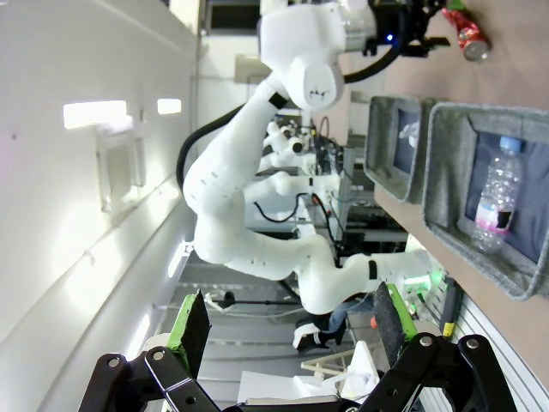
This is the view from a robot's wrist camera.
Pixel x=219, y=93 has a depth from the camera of 5.7m.
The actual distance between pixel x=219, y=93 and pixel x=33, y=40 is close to 4.6m.
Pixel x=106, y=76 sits 2.4m from the camera.
